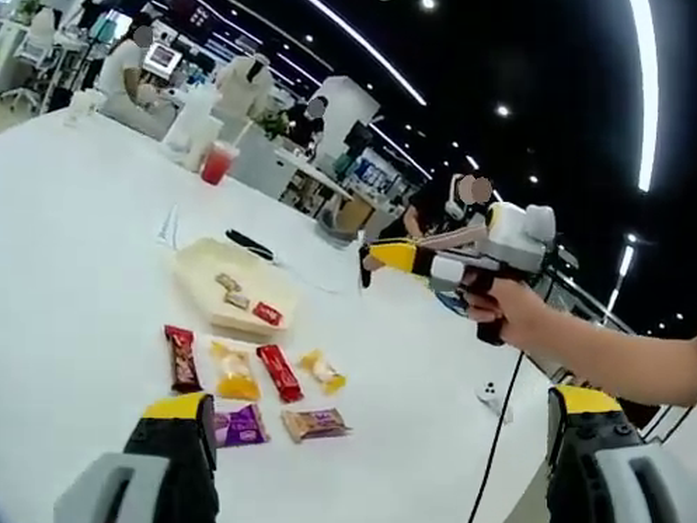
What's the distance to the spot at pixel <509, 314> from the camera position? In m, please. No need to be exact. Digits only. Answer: 0.3
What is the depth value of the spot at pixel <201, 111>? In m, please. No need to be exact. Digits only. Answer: 0.7
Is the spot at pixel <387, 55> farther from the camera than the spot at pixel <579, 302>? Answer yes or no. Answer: no
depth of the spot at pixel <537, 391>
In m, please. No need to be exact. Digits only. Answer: 1.0
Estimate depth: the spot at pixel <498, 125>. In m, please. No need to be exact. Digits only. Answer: 3.7
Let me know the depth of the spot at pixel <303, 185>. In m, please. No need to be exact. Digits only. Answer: 4.0
